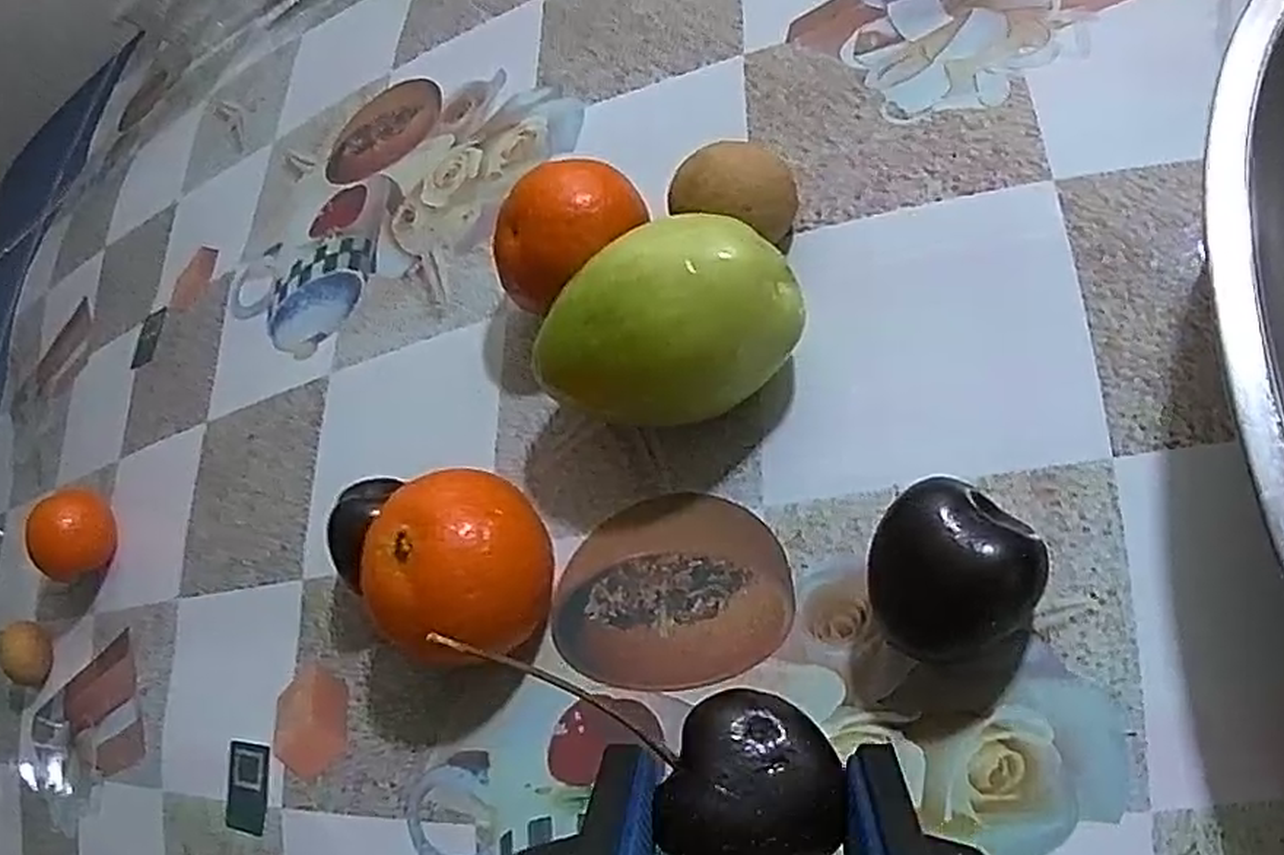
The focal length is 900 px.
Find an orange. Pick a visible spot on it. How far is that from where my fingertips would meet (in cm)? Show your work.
Where the fingertips would meet: at (745, 789), depth: about 12.9 cm
Orange: at (458, 566), depth: about 16.3 cm
Forward = object depth - fingertip depth = 16.3 - 12.9 = 3.4 cm
Right of the fingertips: about -5.3 cm
Down from the fingertips: about -3.2 cm
Total distance = sqrt(forward^2 + right^2 + down^2) = sqrt(3.4^2 + (-5.3)^2 + (-3.2)^2) = 7.1 cm
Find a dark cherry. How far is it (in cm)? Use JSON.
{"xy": [749, 781], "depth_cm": 11.6}
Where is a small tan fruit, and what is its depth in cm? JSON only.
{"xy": [22, 650], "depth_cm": 26.9}
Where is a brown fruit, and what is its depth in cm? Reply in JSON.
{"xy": [736, 193], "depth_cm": 17.1}
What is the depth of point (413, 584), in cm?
16.3
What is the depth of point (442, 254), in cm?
23.4
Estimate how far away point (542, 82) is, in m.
0.237
